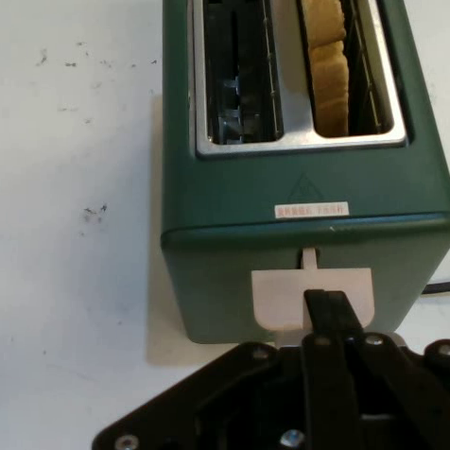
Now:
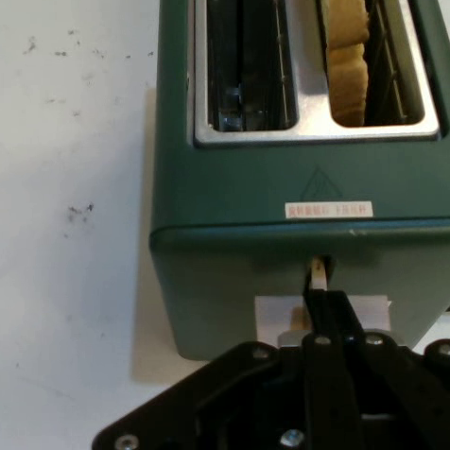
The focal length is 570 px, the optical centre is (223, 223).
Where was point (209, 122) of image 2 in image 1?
[208, 135]
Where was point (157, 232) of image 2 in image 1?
[167, 233]
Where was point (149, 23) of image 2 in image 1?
[152, 32]
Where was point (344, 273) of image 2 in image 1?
[328, 263]
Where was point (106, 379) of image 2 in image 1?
[124, 362]
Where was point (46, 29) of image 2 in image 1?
[56, 42]
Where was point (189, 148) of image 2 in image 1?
[192, 159]
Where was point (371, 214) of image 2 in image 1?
[347, 212]
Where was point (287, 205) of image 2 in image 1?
[277, 207]
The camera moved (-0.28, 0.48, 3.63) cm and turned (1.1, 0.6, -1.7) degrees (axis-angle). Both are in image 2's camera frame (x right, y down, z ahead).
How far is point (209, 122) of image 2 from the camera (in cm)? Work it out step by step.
In image 1: (208, 135)
Lens distortion: small
Corrected for the turn = (208, 135) rotated by (-1.1, -0.6, 1.7) degrees = (205, 146)
Parallax in y = 146 − 122 = 24 px
Pixels from centre = 146 − 223 = -77 px
Depth = (focal length × move down − pixels from centre × move ahead) ÷ parallax = (570 × 0.48 − (-77) × 3.63) ÷ 24 = (273.6 − (-279.51)) ÷ 24 = 553.11 ÷ 24 = 23.0 cm
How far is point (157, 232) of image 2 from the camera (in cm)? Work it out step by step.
In image 1: (167, 233)
Lens distortion: small
Corrected for the turn = (167, 233) rotated by (-1.1, -0.6, 1.7) degrees = (161, 242)
Parallax in y = 242 − 232 = 10 px
Pixels from centre = 242 − 223 = 19 px
Depth = (focal length × move down − pixels from centre × move ahead) ÷ parallax = (570 × 0.48 − 19 × 3.63) ÷ 10 = (273.6 − 68.97) ÷ 10 = 204.63 ÷ 10 = 20.5 cm
